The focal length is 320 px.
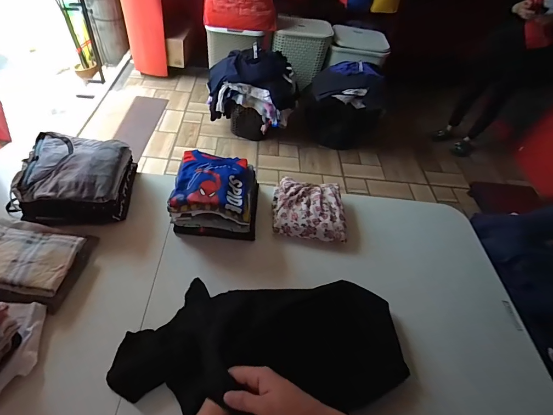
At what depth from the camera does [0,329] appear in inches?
21.15

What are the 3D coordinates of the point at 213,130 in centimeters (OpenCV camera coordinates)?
(-47.6, -57.0, 233.5)

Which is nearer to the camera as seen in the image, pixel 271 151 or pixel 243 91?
pixel 243 91

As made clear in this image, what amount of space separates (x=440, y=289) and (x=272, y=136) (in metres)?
1.60

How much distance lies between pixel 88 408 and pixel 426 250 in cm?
95.9

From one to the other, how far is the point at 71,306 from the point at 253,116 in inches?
68.44

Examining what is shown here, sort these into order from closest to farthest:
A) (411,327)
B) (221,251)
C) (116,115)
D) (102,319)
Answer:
(102,319) < (221,251) < (411,327) < (116,115)

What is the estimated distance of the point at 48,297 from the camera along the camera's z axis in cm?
64.4

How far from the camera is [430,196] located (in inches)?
89.74

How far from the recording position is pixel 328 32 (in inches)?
92.39

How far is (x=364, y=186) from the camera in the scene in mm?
2234

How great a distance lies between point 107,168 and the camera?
776 millimetres

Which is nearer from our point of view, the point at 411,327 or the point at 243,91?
the point at 411,327

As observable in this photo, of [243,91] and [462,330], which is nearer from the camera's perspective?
[462,330]

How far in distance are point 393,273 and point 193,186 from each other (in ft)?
2.25

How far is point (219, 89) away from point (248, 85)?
182mm

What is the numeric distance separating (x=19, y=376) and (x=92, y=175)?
0.45 meters

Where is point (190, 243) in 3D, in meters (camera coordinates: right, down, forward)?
(-0.236, 0.097, 0.848)

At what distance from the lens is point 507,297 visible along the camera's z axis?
89.6 centimetres

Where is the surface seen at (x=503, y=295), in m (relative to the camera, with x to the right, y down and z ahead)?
(0.585, 0.229, 0.904)

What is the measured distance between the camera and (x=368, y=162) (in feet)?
7.90

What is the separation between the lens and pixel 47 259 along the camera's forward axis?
665mm

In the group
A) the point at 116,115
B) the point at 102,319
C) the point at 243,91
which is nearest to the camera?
the point at 102,319
